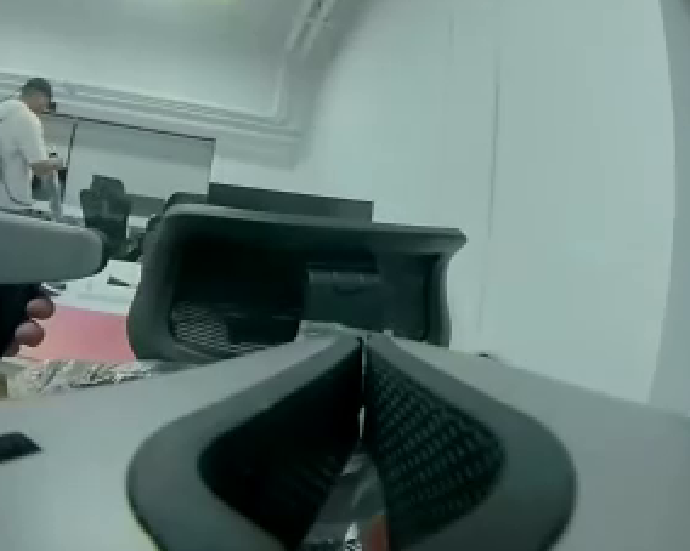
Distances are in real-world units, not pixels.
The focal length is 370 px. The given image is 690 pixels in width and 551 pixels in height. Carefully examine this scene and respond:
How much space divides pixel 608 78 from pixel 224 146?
13.605 ft

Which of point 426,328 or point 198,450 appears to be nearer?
point 198,450

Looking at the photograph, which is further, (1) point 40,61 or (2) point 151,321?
(1) point 40,61

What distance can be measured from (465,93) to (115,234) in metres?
3.25

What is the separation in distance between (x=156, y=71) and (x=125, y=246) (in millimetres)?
1930

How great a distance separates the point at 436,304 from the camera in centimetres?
42.3

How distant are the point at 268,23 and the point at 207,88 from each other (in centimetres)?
103.8

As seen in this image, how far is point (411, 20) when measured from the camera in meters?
1.58

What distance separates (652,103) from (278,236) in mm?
722

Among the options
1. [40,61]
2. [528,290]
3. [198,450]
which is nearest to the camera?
[198,450]

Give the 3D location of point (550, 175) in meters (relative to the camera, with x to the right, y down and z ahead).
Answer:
(0.506, -0.223, 0.797)

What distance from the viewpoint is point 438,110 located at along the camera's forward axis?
133.4 cm

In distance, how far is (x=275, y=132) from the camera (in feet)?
12.92

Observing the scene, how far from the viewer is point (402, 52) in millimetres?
1696

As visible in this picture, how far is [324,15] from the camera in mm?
2575

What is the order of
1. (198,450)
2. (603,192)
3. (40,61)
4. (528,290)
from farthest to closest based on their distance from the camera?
(40,61) → (528,290) → (603,192) → (198,450)

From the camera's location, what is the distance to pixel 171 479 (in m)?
0.08

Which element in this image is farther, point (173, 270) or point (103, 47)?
point (103, 47)

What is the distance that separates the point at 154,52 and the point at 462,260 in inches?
157.99

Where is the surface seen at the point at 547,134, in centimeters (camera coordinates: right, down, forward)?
(51.5, -33.2, 79.2)

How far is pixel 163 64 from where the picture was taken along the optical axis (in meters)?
3.36

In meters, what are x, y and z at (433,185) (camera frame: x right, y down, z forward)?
(0.347, -0.341, 1.372)

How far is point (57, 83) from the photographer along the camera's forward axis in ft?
10.10
